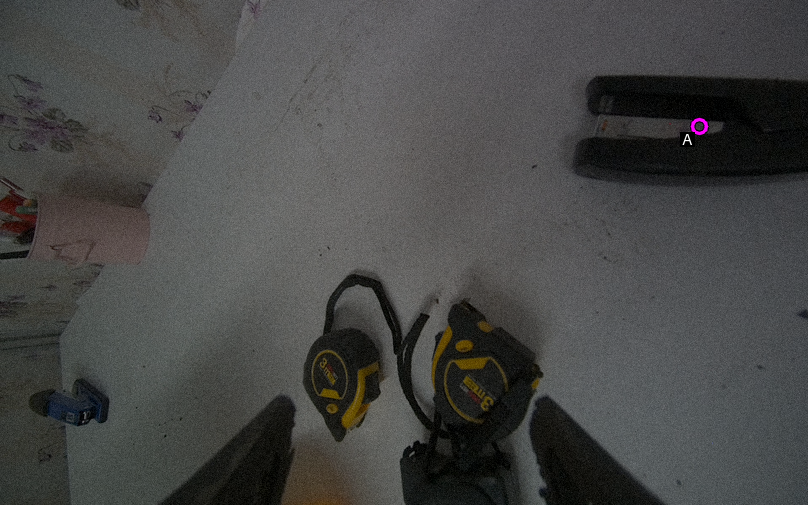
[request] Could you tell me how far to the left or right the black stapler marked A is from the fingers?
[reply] 14.3cm to the right
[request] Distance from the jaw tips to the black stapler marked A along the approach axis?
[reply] 8.9cm
